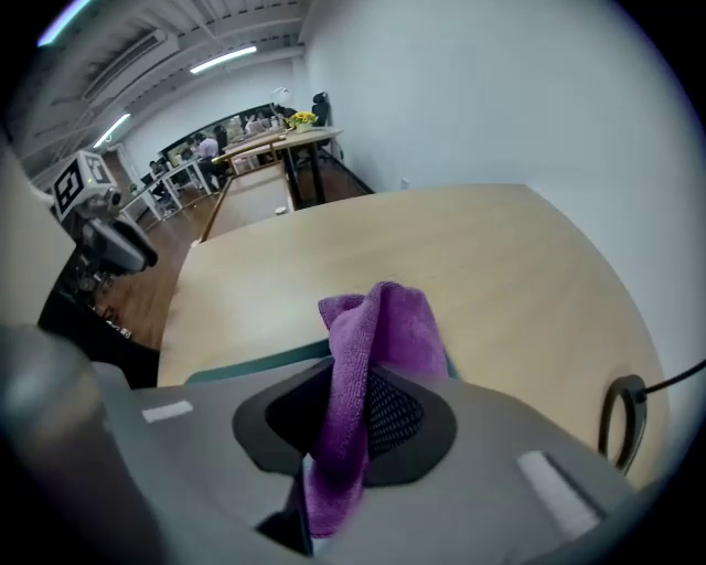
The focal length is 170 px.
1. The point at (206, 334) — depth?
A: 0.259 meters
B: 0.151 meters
B
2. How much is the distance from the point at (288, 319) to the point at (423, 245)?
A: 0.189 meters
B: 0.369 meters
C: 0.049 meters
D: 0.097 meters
A
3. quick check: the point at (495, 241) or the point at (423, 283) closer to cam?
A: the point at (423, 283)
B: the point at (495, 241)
A
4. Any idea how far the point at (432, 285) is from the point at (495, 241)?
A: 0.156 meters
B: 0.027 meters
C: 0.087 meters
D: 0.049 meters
A
